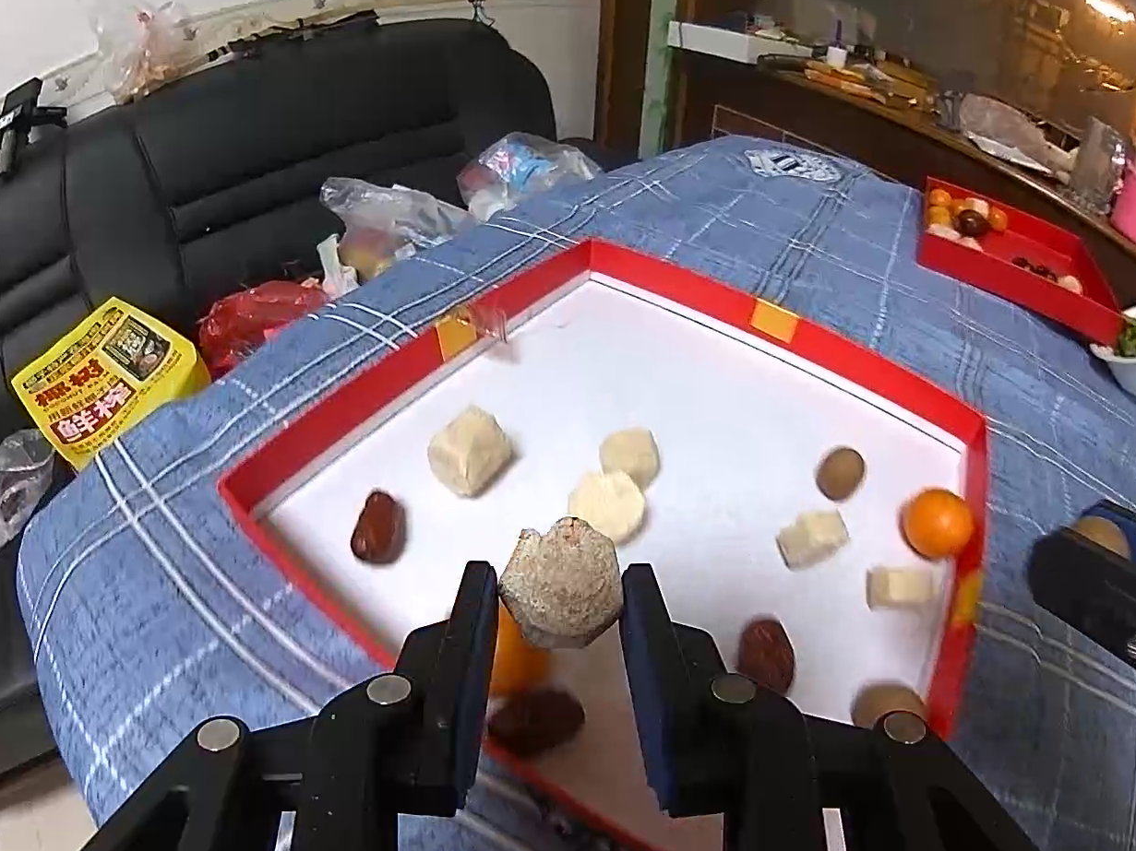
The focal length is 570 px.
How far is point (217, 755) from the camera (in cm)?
6.0
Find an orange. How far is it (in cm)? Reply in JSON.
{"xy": [936, 516], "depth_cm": 19.2}
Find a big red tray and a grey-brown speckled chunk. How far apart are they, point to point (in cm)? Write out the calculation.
Big red tray: at (1012, 242), depth ~ 48.2 cm
Grey-brown speckled chunk: at (561, 591), depth ~ 10.9 cm
Gap in the image plane ~ 61.8 cm
Depth gap = 48.2 - 10.9 = 37.3 cm
Distance = sqrt(gap in the image plane**2 + depth gap**2) = sqrt(61.8**2 + 37.3**2) = 72.2 cm
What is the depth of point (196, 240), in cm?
81.1
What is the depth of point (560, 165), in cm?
89.8
